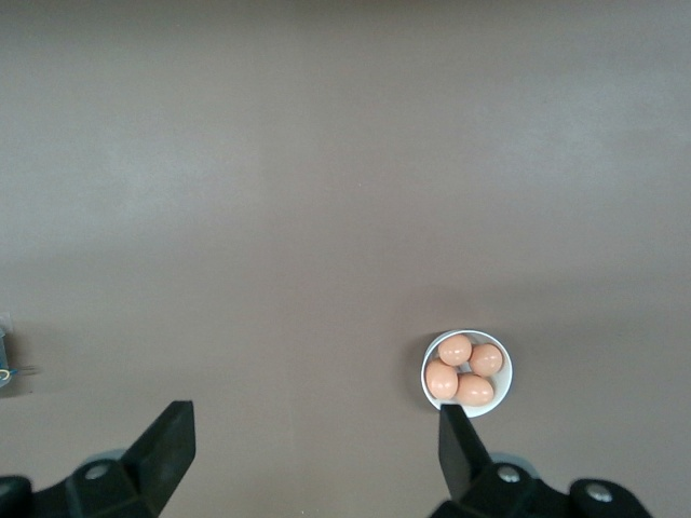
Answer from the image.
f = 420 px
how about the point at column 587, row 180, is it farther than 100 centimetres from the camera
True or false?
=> False
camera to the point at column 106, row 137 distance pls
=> ~54.9 centimetres
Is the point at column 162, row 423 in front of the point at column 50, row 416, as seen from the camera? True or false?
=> True
